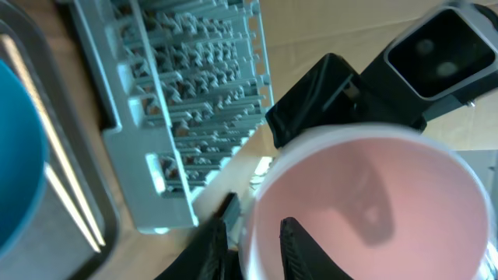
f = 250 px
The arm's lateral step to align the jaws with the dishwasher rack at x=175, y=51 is 13 cm left.
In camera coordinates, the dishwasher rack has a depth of 44 cm.
